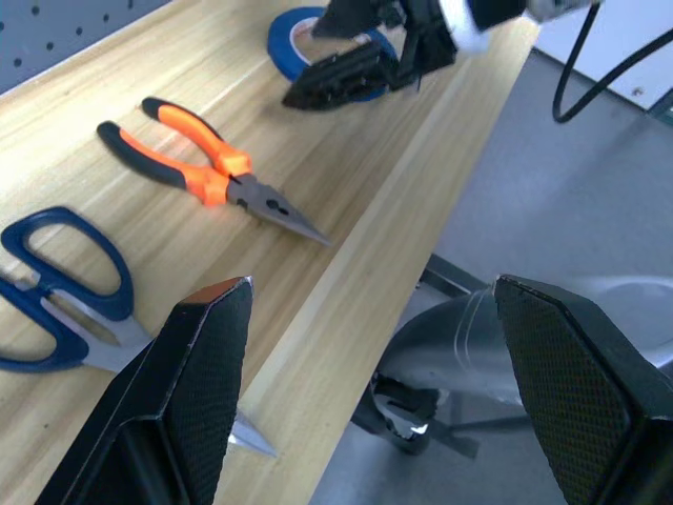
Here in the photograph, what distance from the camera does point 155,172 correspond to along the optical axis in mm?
246

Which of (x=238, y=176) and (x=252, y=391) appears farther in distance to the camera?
(x=238, y=176)

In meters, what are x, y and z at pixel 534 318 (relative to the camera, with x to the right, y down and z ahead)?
(0.041, 0.013, 0.085)

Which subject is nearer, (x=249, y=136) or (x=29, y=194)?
(x=29, y=194)

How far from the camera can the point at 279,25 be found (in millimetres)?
350

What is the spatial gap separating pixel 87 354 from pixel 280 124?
195 mm

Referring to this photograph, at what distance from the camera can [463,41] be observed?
23.7 centimetres

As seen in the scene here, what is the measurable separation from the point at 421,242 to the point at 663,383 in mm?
224

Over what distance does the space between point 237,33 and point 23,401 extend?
11.96 inches

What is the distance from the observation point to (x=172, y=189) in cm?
25.8

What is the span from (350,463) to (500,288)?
853mm

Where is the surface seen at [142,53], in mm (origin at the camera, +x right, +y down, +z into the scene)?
(-144, -151, 310)

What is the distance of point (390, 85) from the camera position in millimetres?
267

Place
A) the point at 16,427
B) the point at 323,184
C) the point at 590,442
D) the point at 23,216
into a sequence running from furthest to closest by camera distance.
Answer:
the point at 323,184
the point at 23,216
the point at 16,427
the point at 590,442

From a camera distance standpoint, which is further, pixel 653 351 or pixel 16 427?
pixel 653 351

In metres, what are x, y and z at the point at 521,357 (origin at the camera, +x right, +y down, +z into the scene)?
(0.041, 0.023, 0.091)

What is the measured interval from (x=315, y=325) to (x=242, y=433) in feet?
0.225

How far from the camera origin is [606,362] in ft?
0.210

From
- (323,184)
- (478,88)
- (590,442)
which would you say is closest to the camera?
(590,442)

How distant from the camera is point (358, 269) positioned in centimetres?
26.0

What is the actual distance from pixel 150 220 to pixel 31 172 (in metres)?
0.076

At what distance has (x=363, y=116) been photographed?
12.99 inches

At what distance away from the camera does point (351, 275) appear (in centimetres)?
25.7
